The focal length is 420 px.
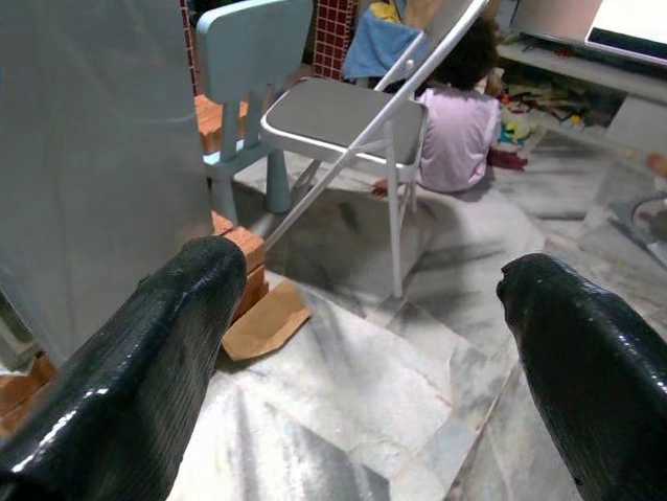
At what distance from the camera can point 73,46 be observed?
527mm

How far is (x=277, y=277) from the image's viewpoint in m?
1.14

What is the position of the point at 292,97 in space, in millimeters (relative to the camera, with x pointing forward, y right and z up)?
(1042, -104, 380)

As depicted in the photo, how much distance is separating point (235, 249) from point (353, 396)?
0.87 metres

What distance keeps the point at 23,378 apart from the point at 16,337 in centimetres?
13.0

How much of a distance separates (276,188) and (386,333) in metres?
0.55

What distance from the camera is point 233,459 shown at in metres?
0.80

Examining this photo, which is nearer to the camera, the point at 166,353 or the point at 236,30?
the point at 166,353

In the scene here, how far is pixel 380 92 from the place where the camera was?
3.725ft

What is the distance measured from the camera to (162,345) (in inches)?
2.50

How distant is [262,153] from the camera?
1.13 metres

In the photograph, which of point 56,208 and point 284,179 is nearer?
point 56,208

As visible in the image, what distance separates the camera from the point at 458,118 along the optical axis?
4.254 feet

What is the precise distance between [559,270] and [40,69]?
2.016 ft

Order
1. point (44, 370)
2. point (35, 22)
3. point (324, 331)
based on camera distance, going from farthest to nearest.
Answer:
1. point (324, 331)
2. point (44, 370)
3. point (35, 22)

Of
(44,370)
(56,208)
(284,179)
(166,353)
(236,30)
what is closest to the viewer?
(166,353)

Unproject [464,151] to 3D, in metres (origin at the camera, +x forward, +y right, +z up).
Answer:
(1.336, 0.417, 0.316)

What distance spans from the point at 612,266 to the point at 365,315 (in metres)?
0.80

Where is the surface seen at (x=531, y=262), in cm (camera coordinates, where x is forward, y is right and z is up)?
(9.7, 4.6, -0.3)

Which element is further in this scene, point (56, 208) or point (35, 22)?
point (56, 208)

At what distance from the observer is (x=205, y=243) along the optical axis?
3.75 inches

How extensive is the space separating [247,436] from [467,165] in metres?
1.03

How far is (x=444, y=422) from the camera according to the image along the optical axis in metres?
0.89
